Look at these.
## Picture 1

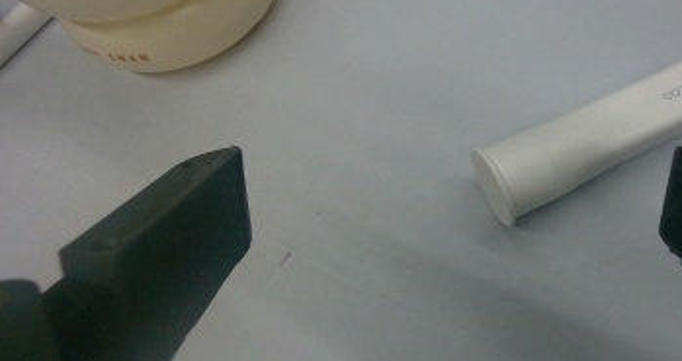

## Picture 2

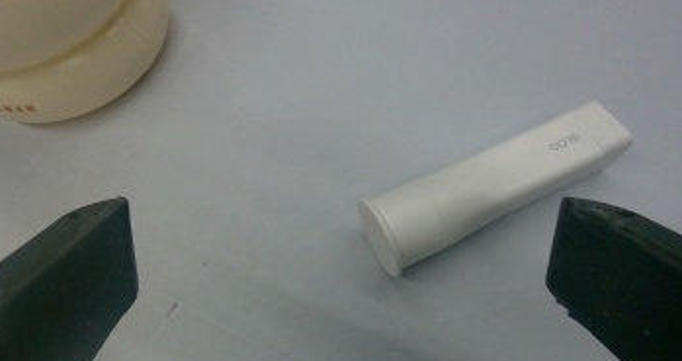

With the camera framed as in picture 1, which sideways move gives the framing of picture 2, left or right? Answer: Right
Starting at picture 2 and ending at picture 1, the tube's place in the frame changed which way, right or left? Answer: Right
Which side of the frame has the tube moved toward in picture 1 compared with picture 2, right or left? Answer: Right
